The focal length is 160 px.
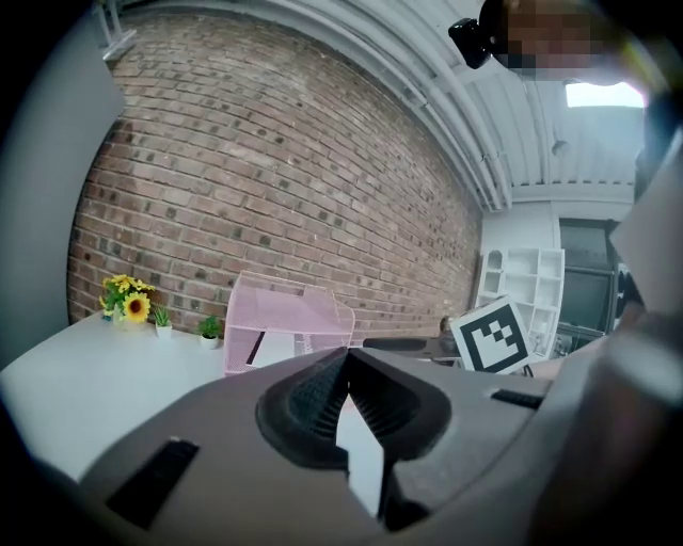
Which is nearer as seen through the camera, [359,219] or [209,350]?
[209,350]

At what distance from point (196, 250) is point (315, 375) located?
62.1 cm

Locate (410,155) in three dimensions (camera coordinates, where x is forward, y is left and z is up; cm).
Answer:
(94.1, -46.7, 80.9)

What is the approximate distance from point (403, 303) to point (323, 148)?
3.295 ft

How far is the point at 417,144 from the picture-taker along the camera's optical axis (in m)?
0.98

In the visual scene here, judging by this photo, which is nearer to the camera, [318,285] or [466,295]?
[318,285]

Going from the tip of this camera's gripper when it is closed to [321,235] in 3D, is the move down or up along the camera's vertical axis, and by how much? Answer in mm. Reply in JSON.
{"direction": "up", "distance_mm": 205}

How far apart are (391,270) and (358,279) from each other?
0.24 m

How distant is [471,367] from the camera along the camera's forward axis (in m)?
0.10

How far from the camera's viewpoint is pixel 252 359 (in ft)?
0.79

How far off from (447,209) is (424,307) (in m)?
0.91

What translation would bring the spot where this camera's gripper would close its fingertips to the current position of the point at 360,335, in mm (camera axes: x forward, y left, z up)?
(745, -84, -309)

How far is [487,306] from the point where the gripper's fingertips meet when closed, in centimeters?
11.8

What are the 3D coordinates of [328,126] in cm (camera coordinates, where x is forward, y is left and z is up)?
(61.9, 7.4, 69.3)

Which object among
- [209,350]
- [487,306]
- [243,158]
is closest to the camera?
[487,306]

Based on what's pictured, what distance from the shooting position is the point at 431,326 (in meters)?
1.30

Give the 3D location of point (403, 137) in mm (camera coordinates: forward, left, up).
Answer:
(897, -421, 934)

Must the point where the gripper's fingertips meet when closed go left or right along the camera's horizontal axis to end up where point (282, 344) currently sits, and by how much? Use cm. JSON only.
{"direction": "left", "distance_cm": 14.5}

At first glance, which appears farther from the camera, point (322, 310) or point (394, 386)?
point (322, 310)

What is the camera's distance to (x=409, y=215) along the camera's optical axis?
3.189 feet

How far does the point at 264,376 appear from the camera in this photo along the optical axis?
0.07m

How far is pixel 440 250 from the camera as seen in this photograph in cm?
123.2

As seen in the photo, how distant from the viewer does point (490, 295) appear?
5.044 ft

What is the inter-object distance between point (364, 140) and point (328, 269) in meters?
0.73

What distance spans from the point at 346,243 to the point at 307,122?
60.2 cm

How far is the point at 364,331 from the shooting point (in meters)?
0.87

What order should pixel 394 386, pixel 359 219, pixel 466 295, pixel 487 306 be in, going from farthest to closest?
pixel 466 295, pixel 359 219, pixel 487 306, pixel 394 386
